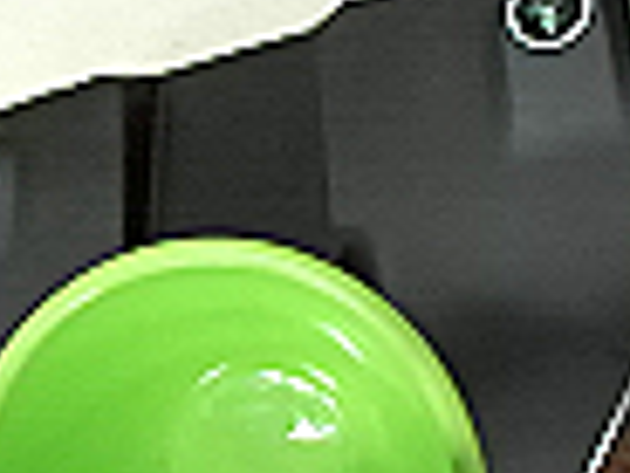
the bright green bowl at (215, 428) depth estimate: 0.176 m
depth reading for the surface at (612, 30): 0.389 m
estimated depth of the surface at (92, 188): 0.566 m
the surface at (462, 215)/the surface at (112, 140) farther from lens: the surface at (112, 140)
